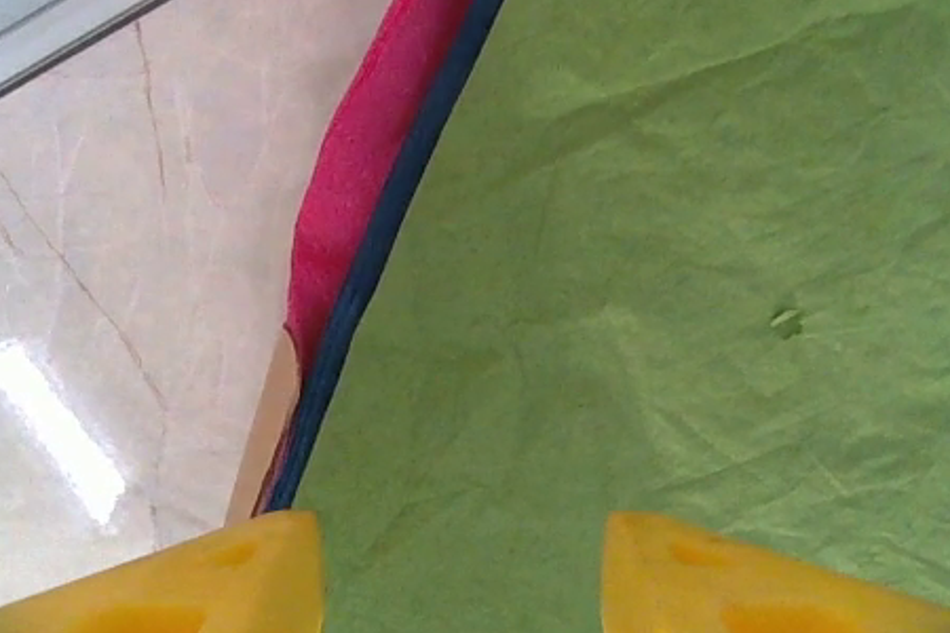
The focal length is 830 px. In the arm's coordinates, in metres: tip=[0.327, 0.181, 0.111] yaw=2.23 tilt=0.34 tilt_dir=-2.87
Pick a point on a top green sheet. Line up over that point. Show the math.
Top green sheet: pixel (767, 260)
Going straight down, the gripper lands at: (432, 444)
Gap right in the picture ≈ 0.051 m
Gap up in the picture ≈ 0.027 m
Picture right, in the arm's axes = (cos(yaw), sin(yaw)) = (cos(2.23), sin(2.23)) = (-0.612, 0.790)
Picture up, in the arm's axes = (-sin(yaw), cos(yaw)) = (-0.790, -0.612)
Move = gap right × picture right + gap up × picture up = 0.051 × (-0.612, 0.790) + 0.027 × (-0.790, -0.612) = (-0.053, 0.024) m
Target = tip + move = (0.327, 0.181) + (-0.053, 0.024) = (0.274, 0.205) m
Distance to move = √((-0.053)² + 0.024²) = 0.058 m
Lined up before moving (within 0.02 m)? 0.058 ≥ 0.02, so no
